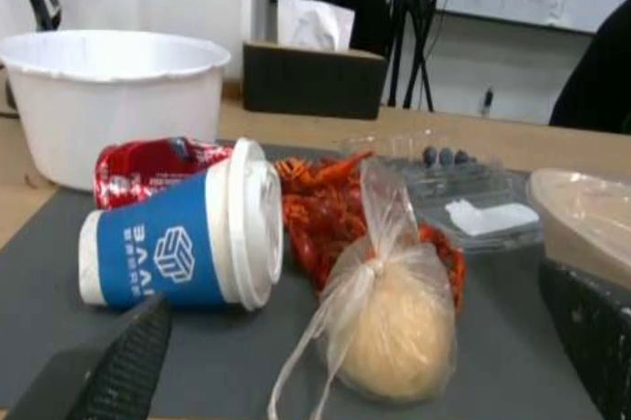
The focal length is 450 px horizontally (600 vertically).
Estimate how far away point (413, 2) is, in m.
1.945
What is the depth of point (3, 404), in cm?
23.7
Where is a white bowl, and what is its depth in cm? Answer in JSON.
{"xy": [95, 90], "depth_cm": 37.5}
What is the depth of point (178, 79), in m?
0.407
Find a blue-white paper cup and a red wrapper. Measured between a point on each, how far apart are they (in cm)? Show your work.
Blue-white paper cup: at (201, 245), depth ≈ 27.6 cm
Red wrapper: at (134, 169), depth ≈ 35.6 cm
Gap in the image plane ≈ 8.7 cm
Depth gap = 35.6 - 27.6 = 8.0 cm
Total distance = √(gap in the image plane² + depth gap²) = √(8.7² + 8.0²) = 11.8 cm
